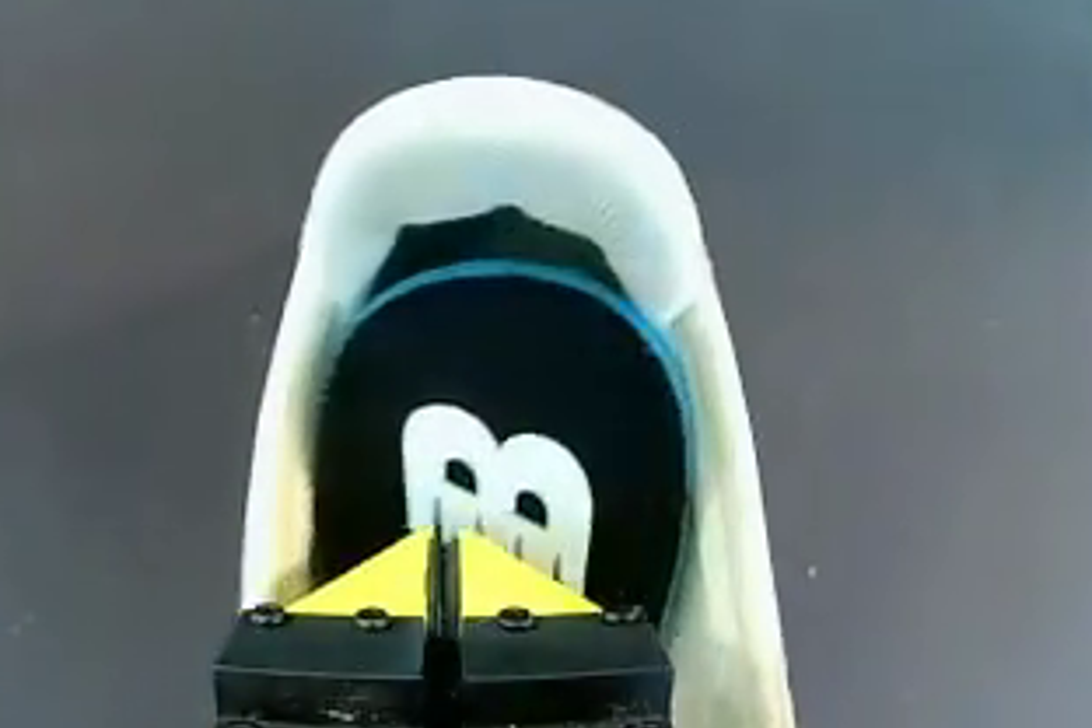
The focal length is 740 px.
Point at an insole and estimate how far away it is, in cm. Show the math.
Pixel: (502, 400)
Edge pixels: (321, 409), (686, 453)
Size in pixels = sqrt((686 - 321)^2 + (453 - 409)^2) = 368 px
Physical size: about 5.2 cm
Depth = focal length * physical size / size in pixels = 740 * 5.2 / 368 = 10.5 cm
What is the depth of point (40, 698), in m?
0.174
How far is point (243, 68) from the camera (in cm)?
20.7
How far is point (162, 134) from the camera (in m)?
0.204
